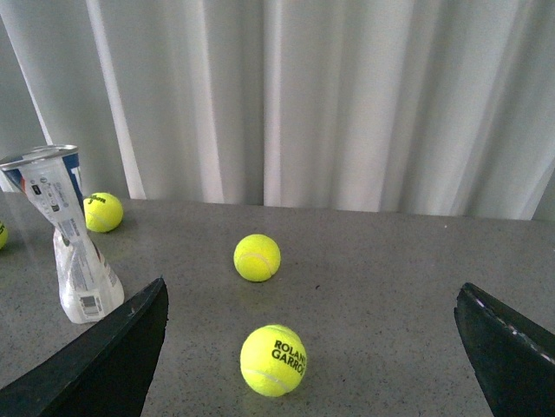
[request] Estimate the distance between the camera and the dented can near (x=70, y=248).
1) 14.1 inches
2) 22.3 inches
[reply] 1)
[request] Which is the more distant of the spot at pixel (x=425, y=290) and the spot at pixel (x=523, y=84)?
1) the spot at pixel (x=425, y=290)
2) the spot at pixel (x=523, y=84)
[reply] 2)
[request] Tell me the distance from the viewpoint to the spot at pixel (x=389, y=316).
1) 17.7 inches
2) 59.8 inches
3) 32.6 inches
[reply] 1)
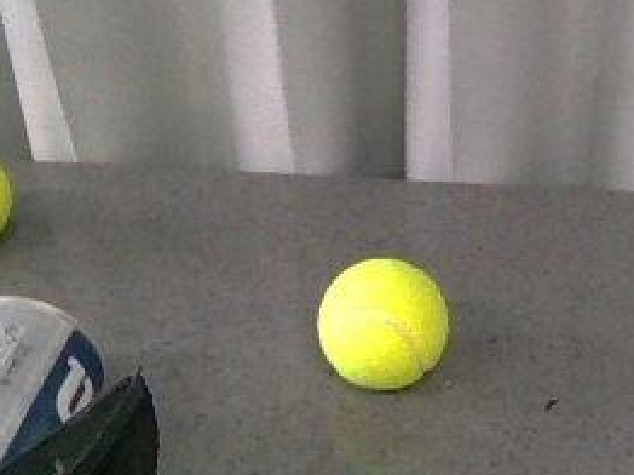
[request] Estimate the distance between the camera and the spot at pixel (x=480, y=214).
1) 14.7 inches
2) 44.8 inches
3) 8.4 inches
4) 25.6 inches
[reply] 4)
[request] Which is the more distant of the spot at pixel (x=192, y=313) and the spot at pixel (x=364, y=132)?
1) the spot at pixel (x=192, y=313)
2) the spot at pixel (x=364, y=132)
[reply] 2)
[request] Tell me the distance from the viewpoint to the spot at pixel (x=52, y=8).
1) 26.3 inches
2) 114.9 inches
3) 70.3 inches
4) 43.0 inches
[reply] 1)
